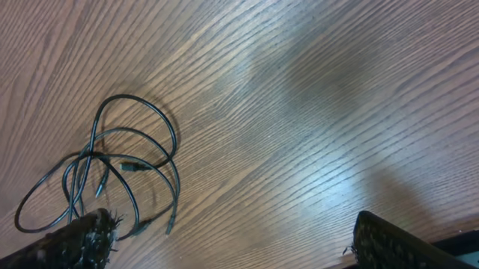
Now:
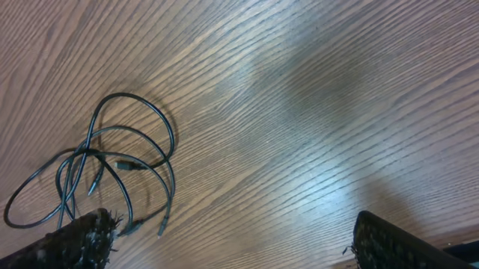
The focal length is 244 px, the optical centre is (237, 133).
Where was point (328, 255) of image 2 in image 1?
[336, 247]
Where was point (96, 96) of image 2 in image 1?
[97, 99]
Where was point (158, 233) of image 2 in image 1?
[166, 232]
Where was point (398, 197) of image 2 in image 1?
[405, 186]
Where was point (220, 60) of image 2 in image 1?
[217, 57]
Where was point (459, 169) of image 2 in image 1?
[468, 155]
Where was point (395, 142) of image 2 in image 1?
[399, 130]
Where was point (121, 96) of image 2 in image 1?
[121, 98]
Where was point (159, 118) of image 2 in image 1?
[159, 118]
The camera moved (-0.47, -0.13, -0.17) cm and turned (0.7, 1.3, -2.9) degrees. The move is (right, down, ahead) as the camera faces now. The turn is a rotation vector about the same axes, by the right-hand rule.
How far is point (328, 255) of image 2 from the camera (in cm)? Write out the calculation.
Match in image 1: (336, 247)
Lens distortion: small
With the camera's turn undone = (336, 247) rotated by (-0.7, -1.3, 2.9) degrees = (324, 254)
Shift in x = 324 - 328 = -4 px, too small to triangulate
Depth by eye ≈ 33.5 cm
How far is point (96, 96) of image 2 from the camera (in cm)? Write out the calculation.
Match in image 1: (97, 99)
Lens distortion: small
With the camera's turn undone = (97, 99) rotated by (-0.7, -1.3, 2.9) degrees = (92, 94)
Shift in x = 92 - 96 = -4 px, too small to triangulate
Depth by eye ≈ 31.8 cm
